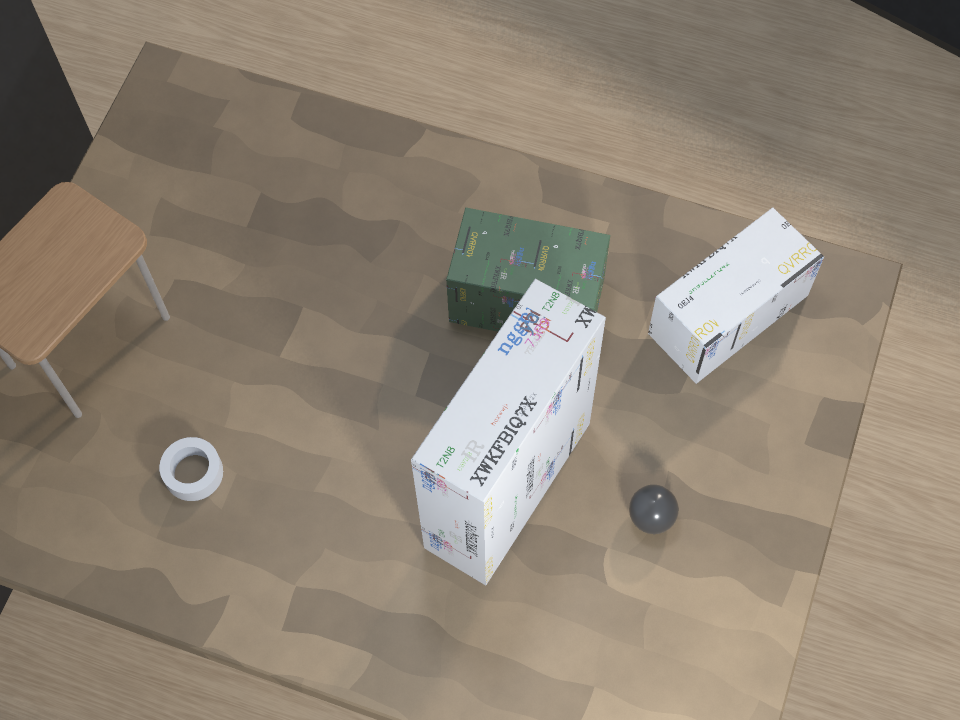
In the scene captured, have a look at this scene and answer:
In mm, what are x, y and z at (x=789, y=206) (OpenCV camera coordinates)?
(425, -211, 2049)

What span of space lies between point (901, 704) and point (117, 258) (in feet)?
3.609

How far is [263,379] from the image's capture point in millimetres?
1271

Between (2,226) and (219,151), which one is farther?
(2,226)

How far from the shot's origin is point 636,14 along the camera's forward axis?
2185mm

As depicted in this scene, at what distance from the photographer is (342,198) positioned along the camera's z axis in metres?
1.344

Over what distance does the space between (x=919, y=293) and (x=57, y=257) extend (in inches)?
48.53

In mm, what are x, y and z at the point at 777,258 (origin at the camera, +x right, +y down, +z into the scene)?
(246, -84, 1232)

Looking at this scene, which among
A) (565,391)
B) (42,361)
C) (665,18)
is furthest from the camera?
(665,18)

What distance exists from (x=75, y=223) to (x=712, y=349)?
1.708 ft

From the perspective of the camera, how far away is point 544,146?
2.093 m

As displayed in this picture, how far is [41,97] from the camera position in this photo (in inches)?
60.07

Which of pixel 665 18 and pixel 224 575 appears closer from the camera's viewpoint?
pixel 224 575

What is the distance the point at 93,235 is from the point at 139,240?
3.7 cm

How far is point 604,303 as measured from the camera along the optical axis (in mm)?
1298

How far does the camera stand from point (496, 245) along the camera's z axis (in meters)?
1.231

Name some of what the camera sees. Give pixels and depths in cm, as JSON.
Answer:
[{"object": "ball", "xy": [653, 509], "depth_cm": 117.9}]

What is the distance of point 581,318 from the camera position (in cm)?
106.3
